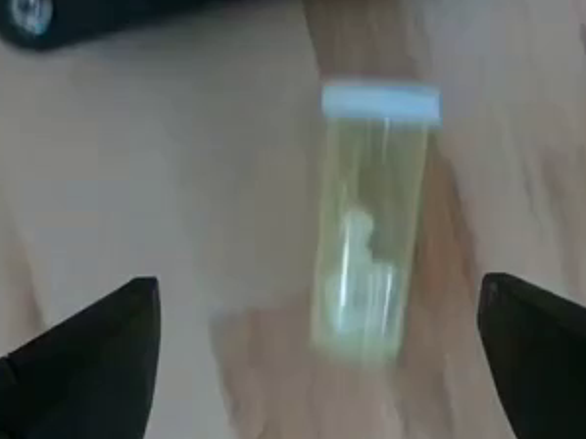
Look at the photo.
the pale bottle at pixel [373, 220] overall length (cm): 7.3
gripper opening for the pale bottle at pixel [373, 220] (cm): 2.6
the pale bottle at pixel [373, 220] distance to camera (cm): 16.4
